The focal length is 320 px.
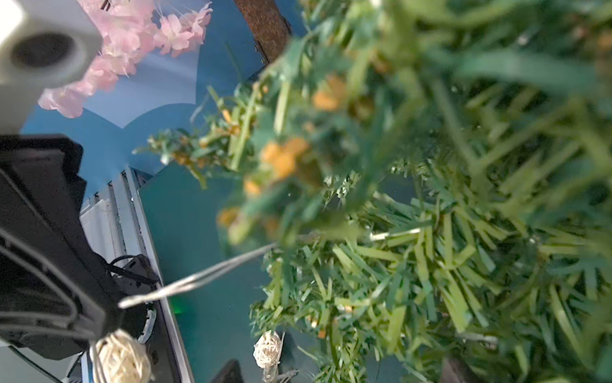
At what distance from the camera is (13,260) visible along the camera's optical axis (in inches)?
5.82

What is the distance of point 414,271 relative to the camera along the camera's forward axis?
117mm

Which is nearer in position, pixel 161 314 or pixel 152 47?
pixel 152 47

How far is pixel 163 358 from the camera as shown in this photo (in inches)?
14.79

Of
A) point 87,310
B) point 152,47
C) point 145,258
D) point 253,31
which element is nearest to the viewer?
point 87,310

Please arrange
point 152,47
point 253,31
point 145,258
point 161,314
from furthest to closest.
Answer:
point 253,31
point 145,258
point 161,314
point 152,47

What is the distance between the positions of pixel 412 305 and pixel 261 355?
0.249m

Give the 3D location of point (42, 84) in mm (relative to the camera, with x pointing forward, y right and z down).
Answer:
(132, -99, -37)

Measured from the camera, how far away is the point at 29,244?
0.137 meters

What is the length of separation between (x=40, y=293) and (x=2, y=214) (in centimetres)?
3.4

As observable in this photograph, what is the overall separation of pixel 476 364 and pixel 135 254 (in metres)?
0.510

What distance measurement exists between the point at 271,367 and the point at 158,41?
1.117 ft

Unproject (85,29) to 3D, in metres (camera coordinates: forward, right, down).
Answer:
(0.126, -0.079, -0.054)

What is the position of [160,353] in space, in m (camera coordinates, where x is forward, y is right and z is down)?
(0.382, -0.166, 0.173)

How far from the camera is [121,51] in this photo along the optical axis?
1.172 ft

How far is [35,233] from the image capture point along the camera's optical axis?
0.140 metres

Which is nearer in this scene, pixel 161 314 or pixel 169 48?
pixel 169 48

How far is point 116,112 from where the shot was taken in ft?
1.899

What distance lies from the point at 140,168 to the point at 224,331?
405 millimetres

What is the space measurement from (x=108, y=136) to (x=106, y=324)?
553 mm

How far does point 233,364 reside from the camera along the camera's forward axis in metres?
0.094

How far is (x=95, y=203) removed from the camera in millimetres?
631
